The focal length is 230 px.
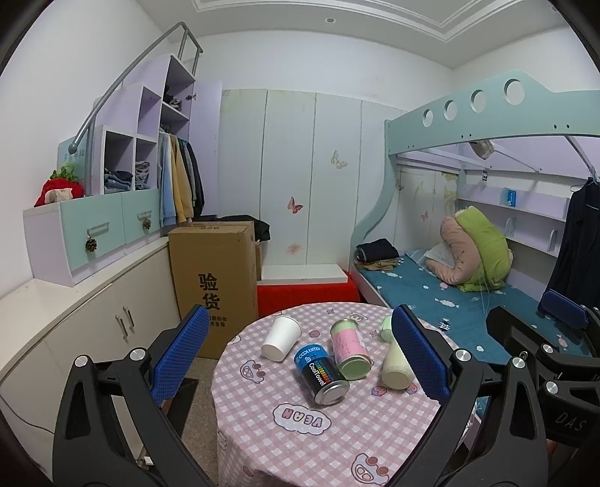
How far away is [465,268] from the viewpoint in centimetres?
126.3

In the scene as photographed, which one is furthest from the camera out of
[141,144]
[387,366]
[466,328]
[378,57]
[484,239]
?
[378,57]

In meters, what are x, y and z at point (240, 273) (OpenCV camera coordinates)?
(-0.302, 0.166, 1.138)

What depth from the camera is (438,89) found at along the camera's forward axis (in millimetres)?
1665

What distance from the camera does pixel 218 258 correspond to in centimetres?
109.7

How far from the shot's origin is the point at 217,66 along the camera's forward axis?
1.436 m

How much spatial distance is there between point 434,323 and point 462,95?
3.871 ft

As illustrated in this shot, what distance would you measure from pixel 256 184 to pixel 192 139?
63.0 cm

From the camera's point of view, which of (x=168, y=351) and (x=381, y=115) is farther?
(x=381, y=115)

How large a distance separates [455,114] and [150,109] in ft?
5.635

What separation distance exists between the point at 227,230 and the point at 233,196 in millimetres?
689

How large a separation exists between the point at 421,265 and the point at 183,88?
2.462 m

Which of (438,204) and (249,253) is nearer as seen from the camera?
(249,253)

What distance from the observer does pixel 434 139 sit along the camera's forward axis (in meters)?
1.096

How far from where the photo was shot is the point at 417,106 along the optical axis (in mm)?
1699

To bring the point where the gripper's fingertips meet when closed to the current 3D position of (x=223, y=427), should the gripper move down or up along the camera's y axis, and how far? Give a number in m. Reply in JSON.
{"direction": "down", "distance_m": 0.259}

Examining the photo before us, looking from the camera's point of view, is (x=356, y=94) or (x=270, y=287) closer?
(x=270, y=287)

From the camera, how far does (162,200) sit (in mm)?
1122

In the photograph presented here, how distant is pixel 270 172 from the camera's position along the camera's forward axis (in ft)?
5.632

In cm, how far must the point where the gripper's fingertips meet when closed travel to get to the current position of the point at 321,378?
26.7

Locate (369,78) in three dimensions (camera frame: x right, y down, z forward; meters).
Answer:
(0.609, -1.437, 1.604)

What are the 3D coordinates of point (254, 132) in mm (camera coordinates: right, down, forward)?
(-354, -845, 1623)

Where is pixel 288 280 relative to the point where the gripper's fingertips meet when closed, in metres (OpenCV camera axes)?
(-0.083, 0.247, 1.481)

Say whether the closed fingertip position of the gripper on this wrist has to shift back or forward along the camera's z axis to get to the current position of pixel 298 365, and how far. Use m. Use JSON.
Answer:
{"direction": "forward", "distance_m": 0.244}

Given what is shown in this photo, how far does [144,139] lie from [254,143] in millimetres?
894

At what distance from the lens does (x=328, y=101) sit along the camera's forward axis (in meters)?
1.623

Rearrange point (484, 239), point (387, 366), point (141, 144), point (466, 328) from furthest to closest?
point (484, 239) → point (141, 144) → point (466, 328) → point (387, 366)
